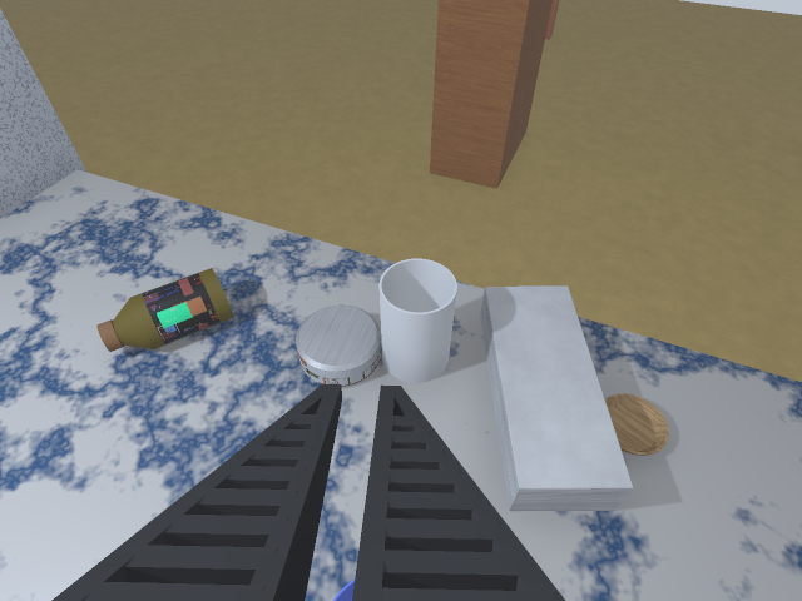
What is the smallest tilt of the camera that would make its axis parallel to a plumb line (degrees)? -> 43
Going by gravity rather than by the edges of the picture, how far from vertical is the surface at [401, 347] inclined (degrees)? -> 0
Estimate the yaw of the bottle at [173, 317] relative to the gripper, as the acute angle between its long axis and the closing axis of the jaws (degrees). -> 32
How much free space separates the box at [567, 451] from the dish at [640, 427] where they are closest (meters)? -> 0.004
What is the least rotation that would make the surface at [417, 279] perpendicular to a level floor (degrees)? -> 0
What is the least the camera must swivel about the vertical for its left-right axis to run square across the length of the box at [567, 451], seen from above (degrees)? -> 0
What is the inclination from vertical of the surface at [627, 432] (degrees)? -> 90
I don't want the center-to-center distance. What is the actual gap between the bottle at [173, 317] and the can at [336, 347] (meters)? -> 0.079
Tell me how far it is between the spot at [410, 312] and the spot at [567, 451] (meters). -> 0.169
